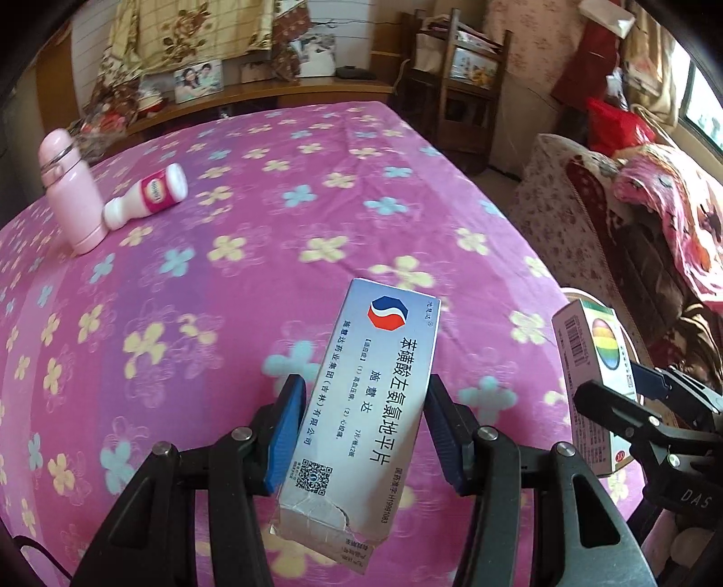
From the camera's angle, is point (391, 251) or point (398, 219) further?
point (398, 219)

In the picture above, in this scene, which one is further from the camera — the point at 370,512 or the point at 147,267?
the point at 147,267

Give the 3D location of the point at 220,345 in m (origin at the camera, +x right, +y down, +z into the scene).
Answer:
(-0.097, 0.024, 0.174)

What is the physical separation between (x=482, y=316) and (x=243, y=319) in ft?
0.599

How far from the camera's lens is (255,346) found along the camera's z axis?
0.176 metres

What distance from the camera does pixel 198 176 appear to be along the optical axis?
30.7 centimetres

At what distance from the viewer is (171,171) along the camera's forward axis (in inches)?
9.03

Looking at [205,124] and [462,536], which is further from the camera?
[205,124]

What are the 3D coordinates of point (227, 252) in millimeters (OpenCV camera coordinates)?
(-119, -51, 223)

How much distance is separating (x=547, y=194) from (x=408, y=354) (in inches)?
35.55

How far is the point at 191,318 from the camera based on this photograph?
0.601 feet

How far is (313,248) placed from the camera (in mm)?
233

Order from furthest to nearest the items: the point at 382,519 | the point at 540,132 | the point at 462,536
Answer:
the point at 540,132 > the point at 462,536 > the point at 382,519

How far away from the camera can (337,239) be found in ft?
0.797

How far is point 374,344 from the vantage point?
4.57 inches

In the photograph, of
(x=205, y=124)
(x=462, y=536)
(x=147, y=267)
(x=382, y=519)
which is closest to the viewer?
(x=382, y=519)

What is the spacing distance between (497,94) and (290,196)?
4.768 ft

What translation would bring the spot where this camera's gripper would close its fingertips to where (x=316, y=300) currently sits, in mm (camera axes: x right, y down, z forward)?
(-33, -42, 72)

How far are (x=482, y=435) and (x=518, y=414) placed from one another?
121mm

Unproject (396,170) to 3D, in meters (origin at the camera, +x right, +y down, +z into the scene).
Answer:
(0.047, -0.187, 0.336)

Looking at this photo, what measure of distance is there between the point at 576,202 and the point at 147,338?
0.941 m

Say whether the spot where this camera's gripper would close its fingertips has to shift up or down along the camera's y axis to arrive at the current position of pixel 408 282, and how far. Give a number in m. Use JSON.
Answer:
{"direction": "up", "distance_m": 0.057}

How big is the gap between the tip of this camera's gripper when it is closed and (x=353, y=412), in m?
0.030

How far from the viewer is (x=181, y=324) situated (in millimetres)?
179

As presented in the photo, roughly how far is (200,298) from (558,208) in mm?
920

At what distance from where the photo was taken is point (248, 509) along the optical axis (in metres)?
0.048

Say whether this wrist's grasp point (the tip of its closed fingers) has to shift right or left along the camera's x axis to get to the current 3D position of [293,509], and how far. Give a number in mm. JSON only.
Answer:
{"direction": "left", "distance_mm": 23}
